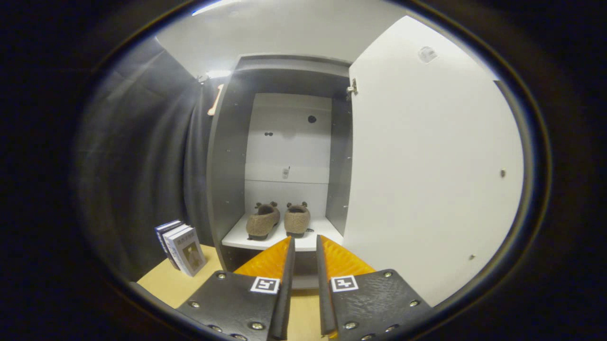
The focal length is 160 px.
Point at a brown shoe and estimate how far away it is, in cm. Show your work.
Position in the image: (298, 213)
Edges: (284, 219), (309, 219)
Apparent size = 309 - 284 = 25 px
Physical size ≈ 7.1 cm
Depth = focal length · physical size / apparent size = 160 · 7.1 / 25 = 45.4 cm
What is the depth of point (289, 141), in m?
0.62
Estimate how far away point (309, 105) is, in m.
0.63
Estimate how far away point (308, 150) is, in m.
0.63
